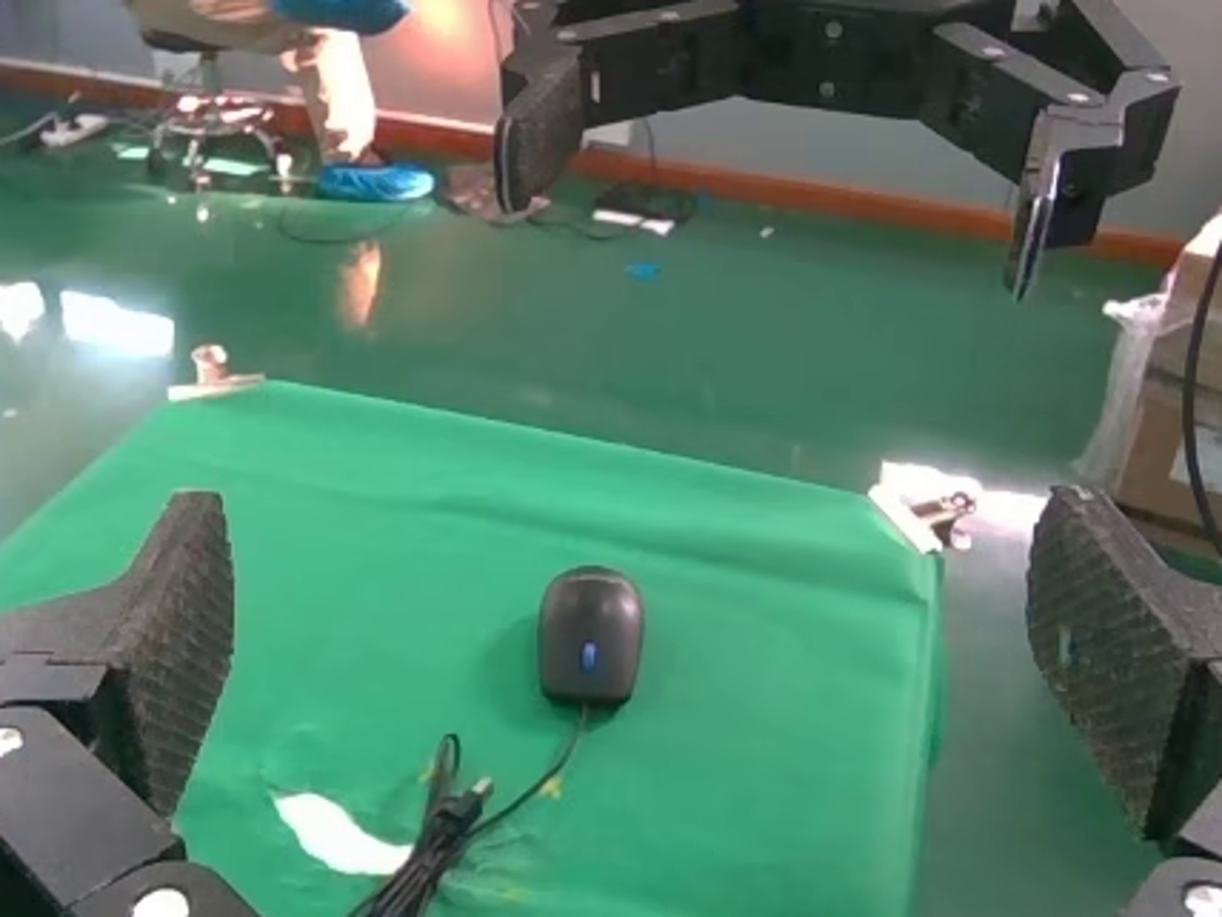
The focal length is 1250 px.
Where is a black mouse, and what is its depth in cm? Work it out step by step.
Position in the image: (589, 632)
Opposite edges: (591, 567), (591, 709)
Apparent size = 709 − 567 = 142 px
Physical size ≈ 8.0 cm
Depth = focal length × physical size ÷ apparent size = 1250 × 8.0 ÷ 142 = 70.4 cm
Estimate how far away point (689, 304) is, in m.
2.888
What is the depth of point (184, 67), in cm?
381.8
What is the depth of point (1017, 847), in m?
1.655
